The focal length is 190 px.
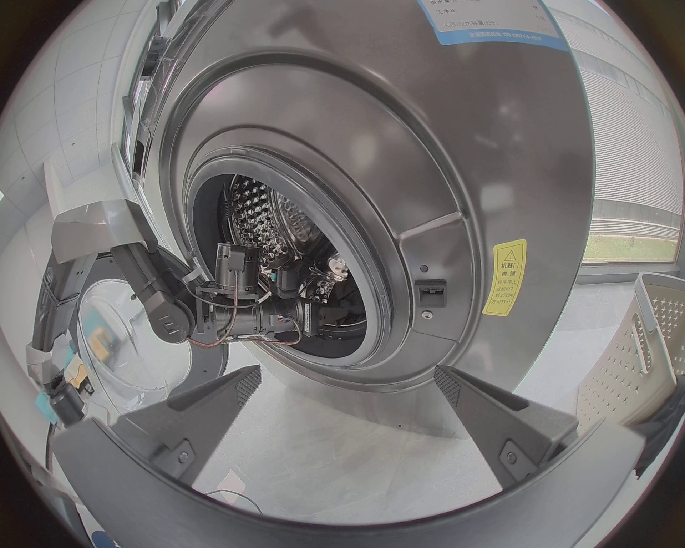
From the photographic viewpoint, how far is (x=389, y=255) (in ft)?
0.406

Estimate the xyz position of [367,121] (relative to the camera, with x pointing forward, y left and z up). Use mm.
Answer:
(77, -12, 77)

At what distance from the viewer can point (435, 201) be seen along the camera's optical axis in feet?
0.288

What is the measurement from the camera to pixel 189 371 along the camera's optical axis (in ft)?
1.054

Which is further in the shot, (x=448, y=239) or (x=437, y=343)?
(x=437, y=343)

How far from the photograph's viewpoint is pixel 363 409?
0.361 m

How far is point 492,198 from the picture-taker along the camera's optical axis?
6.9 cm

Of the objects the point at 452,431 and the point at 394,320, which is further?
the point at 452,431

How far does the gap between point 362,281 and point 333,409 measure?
0.529 m

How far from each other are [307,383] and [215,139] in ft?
1.604

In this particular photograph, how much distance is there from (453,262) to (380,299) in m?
0.063

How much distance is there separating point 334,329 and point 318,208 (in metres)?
0.265

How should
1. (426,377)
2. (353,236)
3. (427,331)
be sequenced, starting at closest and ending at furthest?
(353,236) < (427,331) < (426,377)

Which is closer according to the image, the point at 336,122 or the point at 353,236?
the point at 336,122

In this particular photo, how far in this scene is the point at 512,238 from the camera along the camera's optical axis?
0.242 feet

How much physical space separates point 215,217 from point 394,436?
61.4 cm

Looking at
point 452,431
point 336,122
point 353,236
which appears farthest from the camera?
point 452,431

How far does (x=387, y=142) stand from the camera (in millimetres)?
80

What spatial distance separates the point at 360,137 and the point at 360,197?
0.035m

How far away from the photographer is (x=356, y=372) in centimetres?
26.7

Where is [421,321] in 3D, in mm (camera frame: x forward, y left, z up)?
(144, -64, -39)

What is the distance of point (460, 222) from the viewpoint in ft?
0.282

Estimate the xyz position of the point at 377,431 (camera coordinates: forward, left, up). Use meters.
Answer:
(0.393, -0.089, -0.413)
